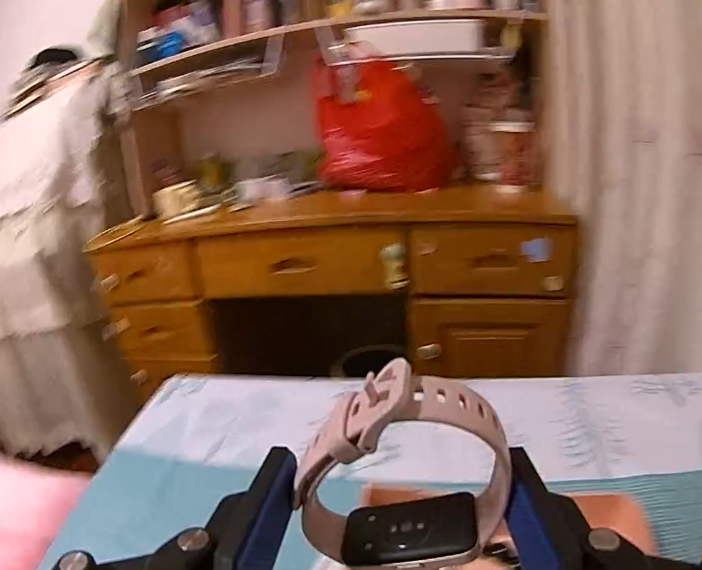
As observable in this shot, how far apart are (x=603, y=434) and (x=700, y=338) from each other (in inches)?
10.59

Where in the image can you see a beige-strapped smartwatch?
(410, 534)

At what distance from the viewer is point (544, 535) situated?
0.219 ft

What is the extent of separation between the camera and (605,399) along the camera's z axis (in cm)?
34.7

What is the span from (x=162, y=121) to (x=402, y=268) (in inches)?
38.38

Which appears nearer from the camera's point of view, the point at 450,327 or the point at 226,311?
the point at 450,327

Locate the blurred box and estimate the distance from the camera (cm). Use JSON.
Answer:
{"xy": [627, 513], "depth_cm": 19.4}

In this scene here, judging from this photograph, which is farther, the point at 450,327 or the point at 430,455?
the point at 450,327

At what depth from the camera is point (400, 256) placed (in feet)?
2.806

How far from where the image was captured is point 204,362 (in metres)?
1.050

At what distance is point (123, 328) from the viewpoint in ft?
3.497

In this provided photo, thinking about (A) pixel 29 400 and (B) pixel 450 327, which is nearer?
(B) pixel 450 327

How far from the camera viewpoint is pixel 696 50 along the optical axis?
336 millimetres

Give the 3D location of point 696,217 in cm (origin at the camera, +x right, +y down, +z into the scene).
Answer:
(41.9, -10.2, 40.3)

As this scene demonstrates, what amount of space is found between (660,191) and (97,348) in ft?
4.438

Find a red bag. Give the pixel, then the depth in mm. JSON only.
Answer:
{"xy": [381, 134], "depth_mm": 903}

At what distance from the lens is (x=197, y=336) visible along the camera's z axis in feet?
3.368

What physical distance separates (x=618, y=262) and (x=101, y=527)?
76.2 cm

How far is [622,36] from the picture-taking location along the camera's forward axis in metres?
0.492

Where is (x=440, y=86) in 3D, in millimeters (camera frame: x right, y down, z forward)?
(247, -597, 1165)
